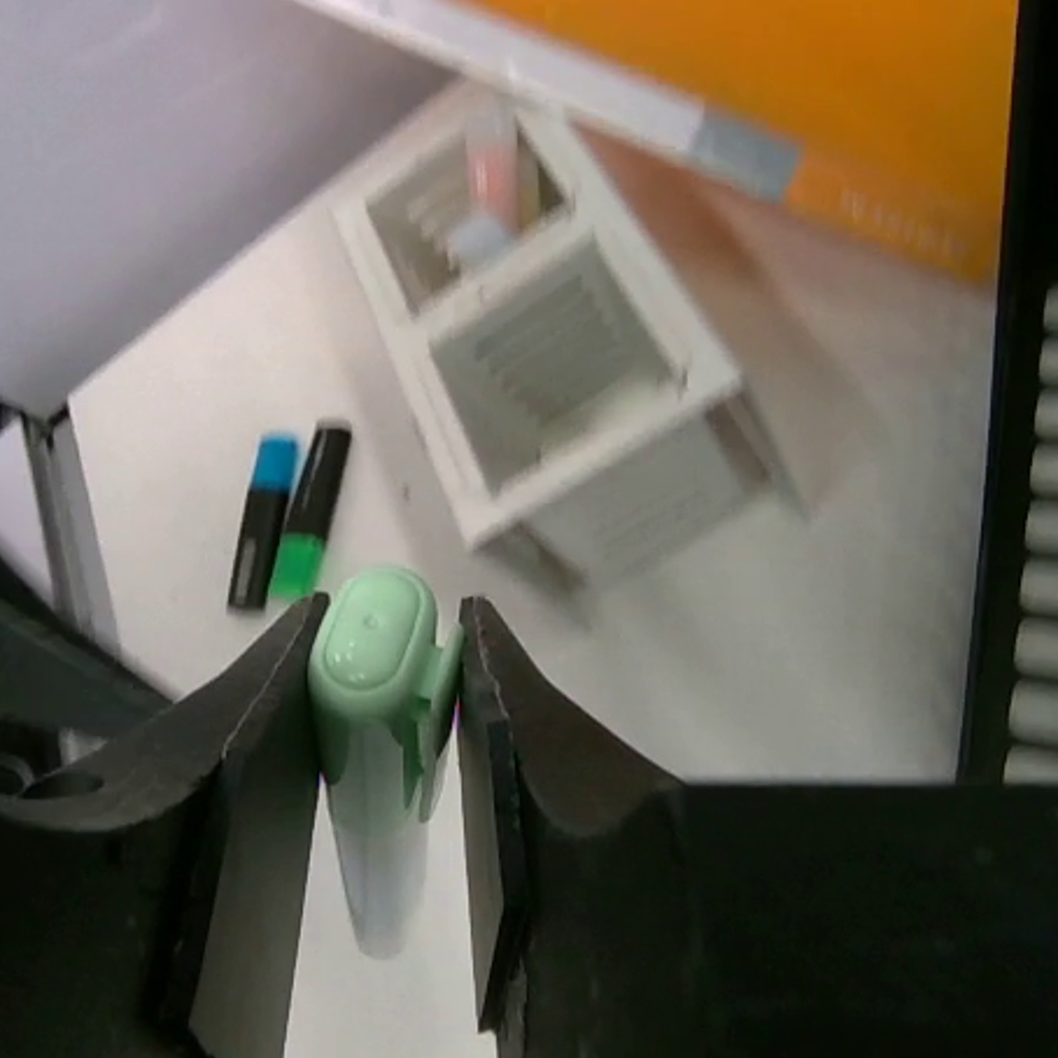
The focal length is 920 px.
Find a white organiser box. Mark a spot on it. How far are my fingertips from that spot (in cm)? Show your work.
Where the fingertips would meet: pixel (395, 618), depth ≈ 14.9 cm
White organiser box: pixel (590, 311), depth ≈ 36.7 cm
Ahead = object depth − fingertip depth = 36.7 − 14.9 = 21.8 cm
Right of the fingertips ≈ 6.9 cm
Down from the fingertips ≈ -9.9 cm
Total distance = √(ahead² + right² + down²) = √(21.8² + 6.9² + (-9.9)²) = 24.9 cm
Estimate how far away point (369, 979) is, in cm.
41.1
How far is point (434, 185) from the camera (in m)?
0.404
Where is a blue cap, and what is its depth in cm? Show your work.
Position in the image: (276, 467)
Opposite edges: (271, 489), (282, 434)
Size in pixels = √((282 − 271)² + (489 − 434)²) = 56 px
Real size ≈ 3.4 cm
Distance = focal length × real size / size in pixels = 920 × 3.4 / 56 = 55.9 cm
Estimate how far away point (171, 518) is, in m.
0.582
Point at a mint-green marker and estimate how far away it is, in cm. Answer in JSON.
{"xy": [383, 688], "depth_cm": 11.1}
